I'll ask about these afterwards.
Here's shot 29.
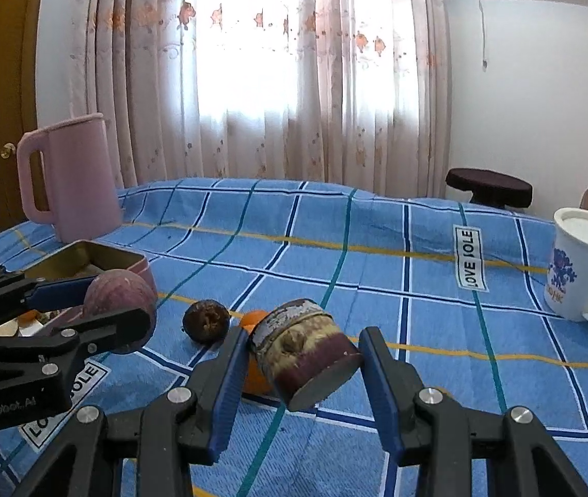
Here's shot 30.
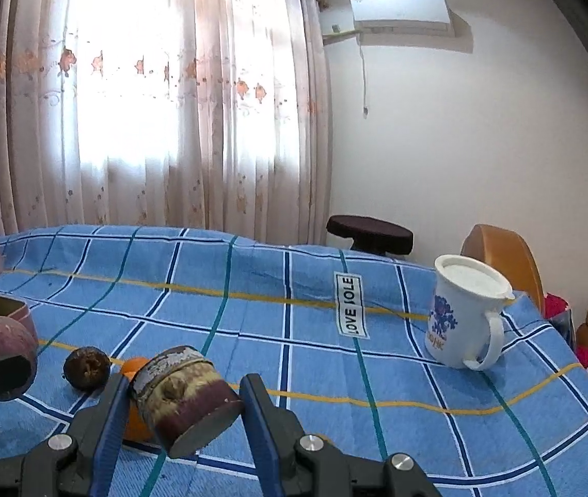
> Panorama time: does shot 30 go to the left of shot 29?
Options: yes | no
no
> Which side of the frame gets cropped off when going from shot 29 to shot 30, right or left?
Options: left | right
left
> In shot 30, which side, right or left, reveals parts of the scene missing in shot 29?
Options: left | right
right
